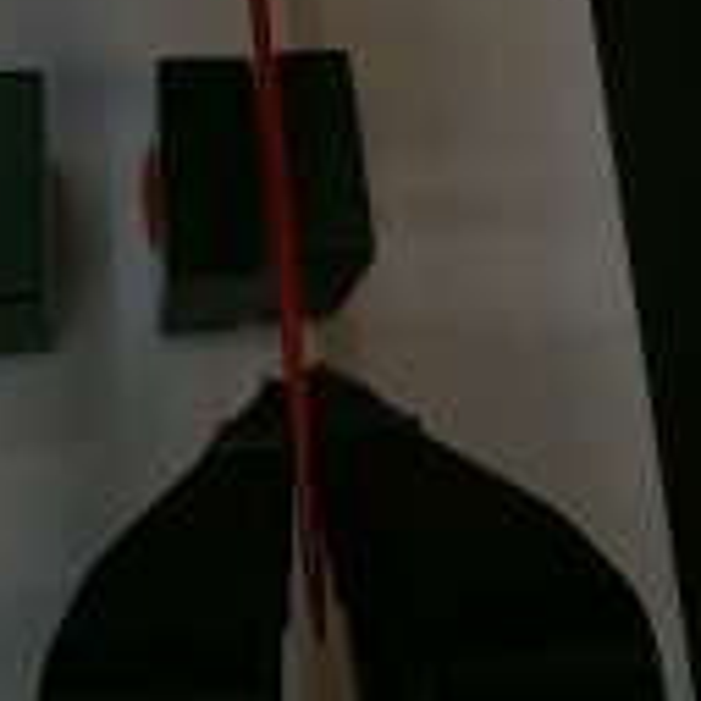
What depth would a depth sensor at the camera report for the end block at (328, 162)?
6.2 inches

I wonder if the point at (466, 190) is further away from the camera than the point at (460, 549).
yes

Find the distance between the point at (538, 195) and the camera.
8.0 inches

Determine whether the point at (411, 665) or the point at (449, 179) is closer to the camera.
the point at (411, 665)

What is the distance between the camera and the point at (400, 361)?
7.4 inches

